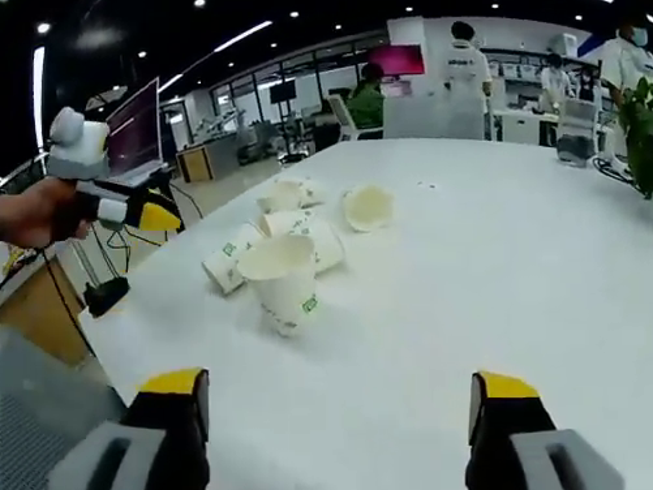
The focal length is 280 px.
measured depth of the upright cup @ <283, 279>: 0.221 m
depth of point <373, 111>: 1.991 m
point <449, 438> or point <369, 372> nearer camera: point <449, 438>
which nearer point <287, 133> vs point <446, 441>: point <446, 441>
